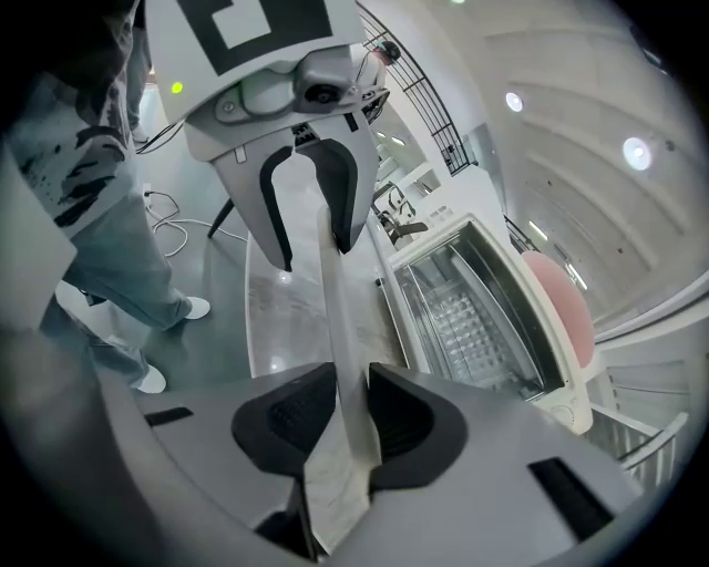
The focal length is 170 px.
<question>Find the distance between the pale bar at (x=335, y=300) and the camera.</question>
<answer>128 millimeters</answer>
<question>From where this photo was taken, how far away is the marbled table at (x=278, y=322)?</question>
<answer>161 millimeters</answer>
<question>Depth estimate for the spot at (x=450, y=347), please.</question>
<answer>425 millimeters</answer>
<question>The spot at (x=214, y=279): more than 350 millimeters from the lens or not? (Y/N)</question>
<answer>Y</answer>
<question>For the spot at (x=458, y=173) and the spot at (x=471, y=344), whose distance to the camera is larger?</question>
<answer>the spot at (x=458, y=173)</answer>
